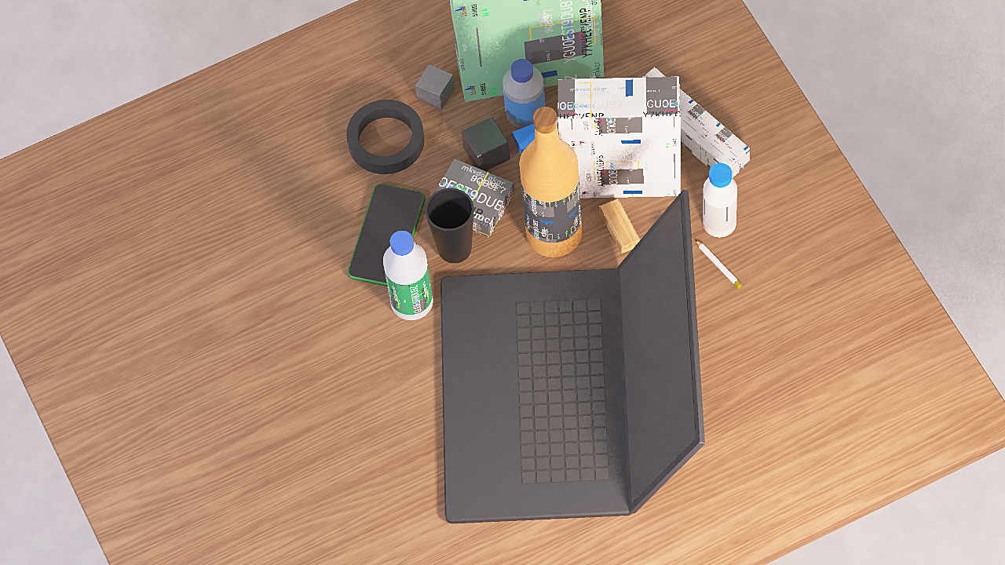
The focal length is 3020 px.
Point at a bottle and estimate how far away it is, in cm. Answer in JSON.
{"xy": [523, 92], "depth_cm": 409.3}
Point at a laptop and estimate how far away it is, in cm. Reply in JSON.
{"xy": [571, 384], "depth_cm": 396.2}
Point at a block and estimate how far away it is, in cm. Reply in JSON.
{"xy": [619, 225], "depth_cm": 406.5}
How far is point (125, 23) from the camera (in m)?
5.411
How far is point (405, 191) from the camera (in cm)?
411.9
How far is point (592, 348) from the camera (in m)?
3.986
